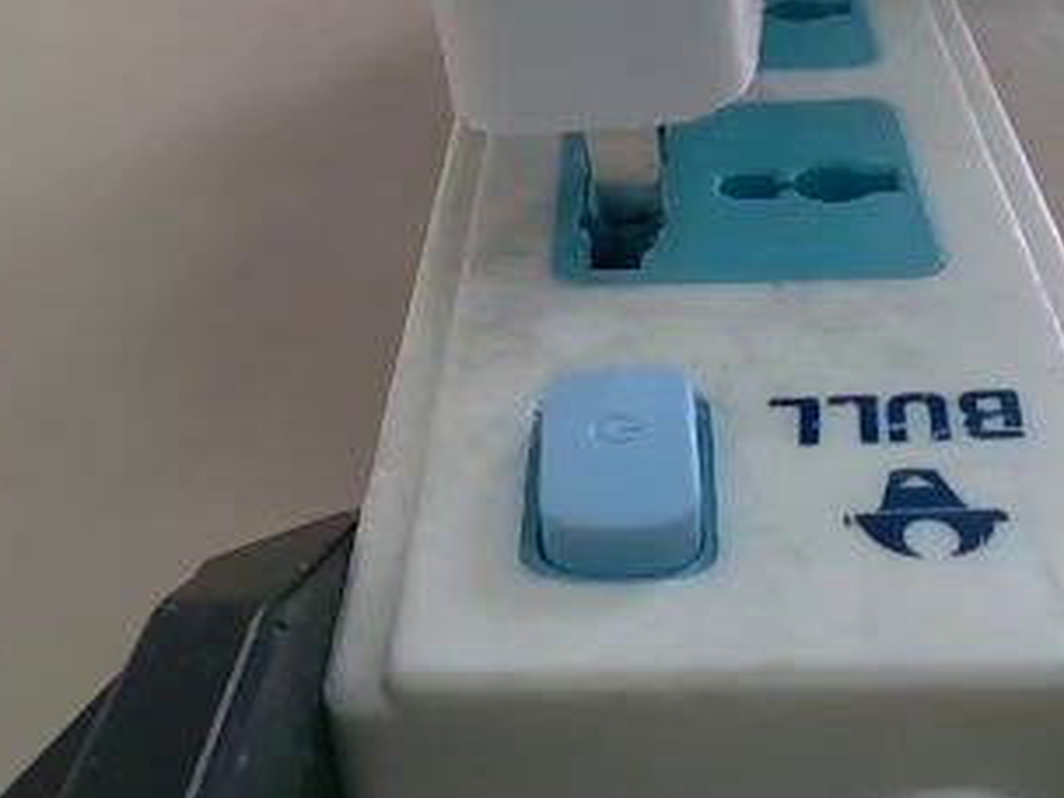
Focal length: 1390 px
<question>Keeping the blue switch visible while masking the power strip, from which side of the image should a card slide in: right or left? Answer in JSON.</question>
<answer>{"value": "right"}</answer>
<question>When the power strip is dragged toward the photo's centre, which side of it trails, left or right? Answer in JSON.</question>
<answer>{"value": "right"}</answer>
